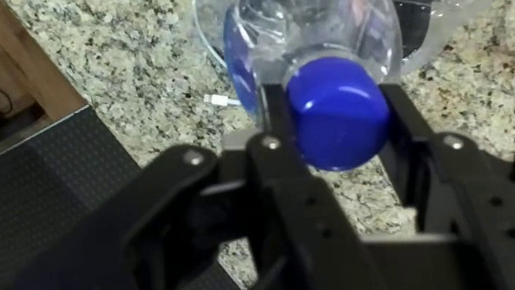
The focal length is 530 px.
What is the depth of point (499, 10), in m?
0.358
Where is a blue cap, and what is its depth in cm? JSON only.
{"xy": [340, 109], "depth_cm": 15.4}
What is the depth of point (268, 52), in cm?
19.6
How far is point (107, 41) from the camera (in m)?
0.398
